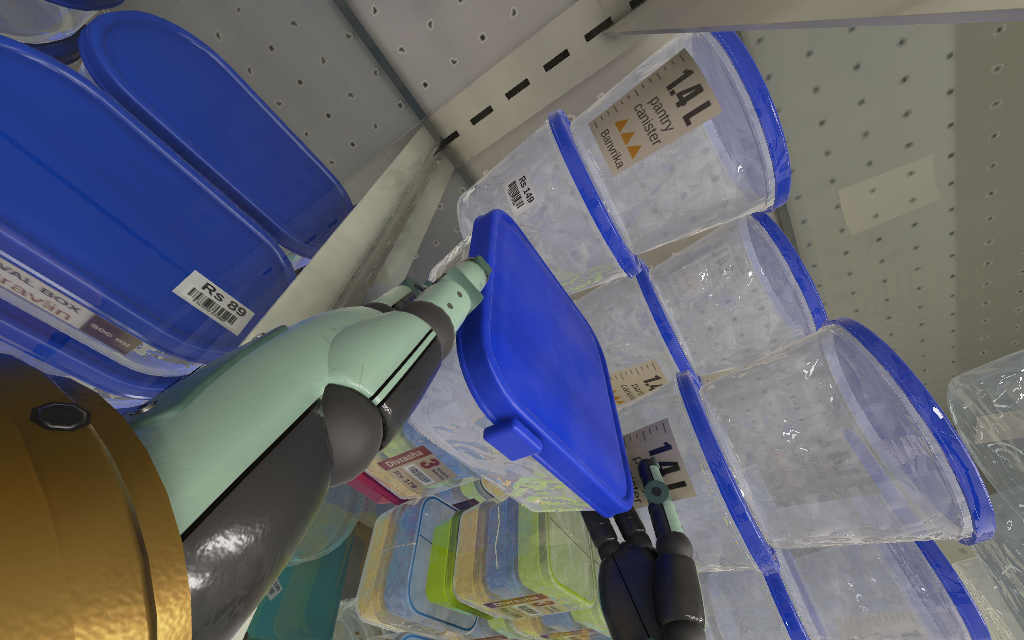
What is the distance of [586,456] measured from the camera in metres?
0.203

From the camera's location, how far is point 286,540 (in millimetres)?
57

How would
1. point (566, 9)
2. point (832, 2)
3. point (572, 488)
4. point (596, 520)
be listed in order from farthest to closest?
point (566, 9)
point (596, 520)
point (572, 488)
point (832, 2)

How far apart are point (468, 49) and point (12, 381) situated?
0.395 meters

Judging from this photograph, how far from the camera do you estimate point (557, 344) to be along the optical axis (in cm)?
23.7

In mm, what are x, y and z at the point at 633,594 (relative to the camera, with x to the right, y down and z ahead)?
(64, 144, 215)

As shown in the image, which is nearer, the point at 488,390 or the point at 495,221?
the point at 488,390

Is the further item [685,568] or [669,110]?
[669,110]

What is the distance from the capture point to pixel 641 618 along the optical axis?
206 mm

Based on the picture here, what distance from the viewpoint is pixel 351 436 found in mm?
72

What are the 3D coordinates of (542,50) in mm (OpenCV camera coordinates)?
(26, -230, 350)

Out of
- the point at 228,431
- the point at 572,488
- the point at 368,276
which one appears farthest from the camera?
the point at 368,276

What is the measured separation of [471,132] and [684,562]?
0.378 meters

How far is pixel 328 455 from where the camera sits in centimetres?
6.7

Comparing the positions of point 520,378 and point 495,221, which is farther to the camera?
point 495,221

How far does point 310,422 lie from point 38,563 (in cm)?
3.7

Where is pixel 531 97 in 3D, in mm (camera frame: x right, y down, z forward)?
(18, -202, 373)

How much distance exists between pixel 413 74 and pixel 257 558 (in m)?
0.406

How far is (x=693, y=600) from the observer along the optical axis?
0.198 m

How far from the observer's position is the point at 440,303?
0.377 ft

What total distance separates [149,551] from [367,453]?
0.037m

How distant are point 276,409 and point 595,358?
0.842ft

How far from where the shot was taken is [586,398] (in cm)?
24.1
